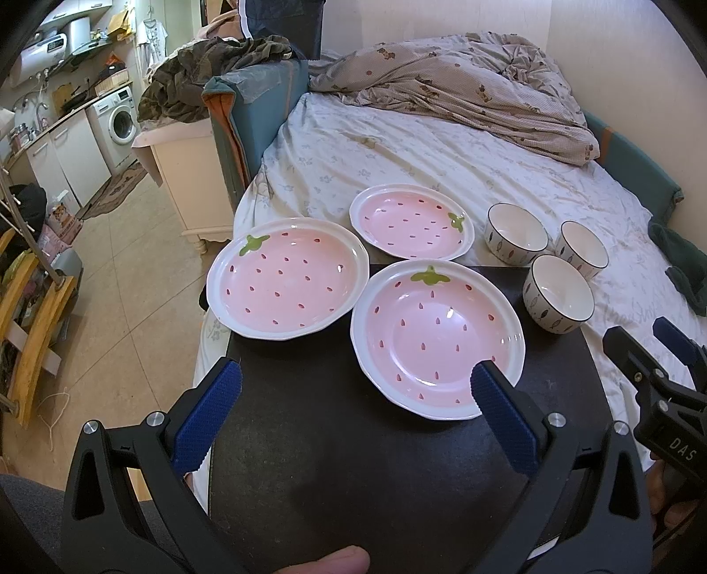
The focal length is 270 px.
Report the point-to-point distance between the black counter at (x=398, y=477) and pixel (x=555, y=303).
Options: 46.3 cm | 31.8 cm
31.8 cm

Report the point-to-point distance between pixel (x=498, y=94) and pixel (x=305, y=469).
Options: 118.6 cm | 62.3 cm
118.6 cm

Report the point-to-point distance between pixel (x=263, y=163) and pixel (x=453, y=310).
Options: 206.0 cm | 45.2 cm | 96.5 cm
45.2 cm

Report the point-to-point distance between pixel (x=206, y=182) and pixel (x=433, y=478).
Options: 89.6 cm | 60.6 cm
89.6 cm

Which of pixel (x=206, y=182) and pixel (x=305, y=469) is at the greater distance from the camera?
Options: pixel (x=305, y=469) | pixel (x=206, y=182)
pixel (x=206, y=182)

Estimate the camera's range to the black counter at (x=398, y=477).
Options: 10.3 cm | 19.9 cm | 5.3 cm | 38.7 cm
19.9 cm

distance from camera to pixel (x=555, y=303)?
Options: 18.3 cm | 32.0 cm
32.0 cm

